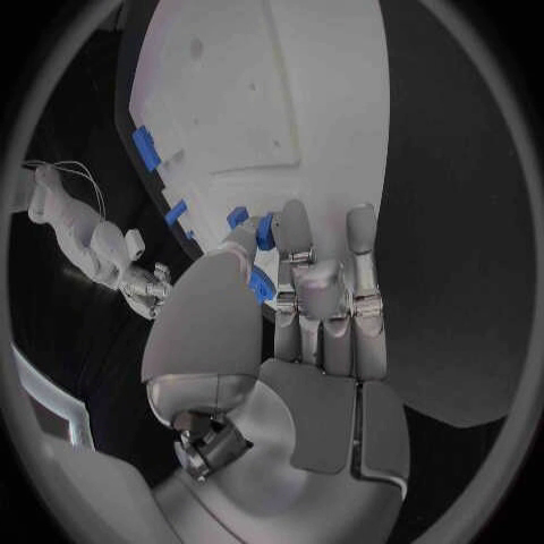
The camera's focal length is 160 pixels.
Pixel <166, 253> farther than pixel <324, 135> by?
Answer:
1.016 m.
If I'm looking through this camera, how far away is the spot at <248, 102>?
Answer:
0.069 m.
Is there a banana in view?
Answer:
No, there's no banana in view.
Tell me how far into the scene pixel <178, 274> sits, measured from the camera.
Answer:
1.018 m.
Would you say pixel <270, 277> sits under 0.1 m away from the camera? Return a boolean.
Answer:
False
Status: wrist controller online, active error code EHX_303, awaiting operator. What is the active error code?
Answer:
EHX_303
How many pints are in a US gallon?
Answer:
There are 8 US pints in a US gallon.
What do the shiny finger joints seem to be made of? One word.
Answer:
Metal
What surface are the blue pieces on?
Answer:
A pale, whitish tabletop
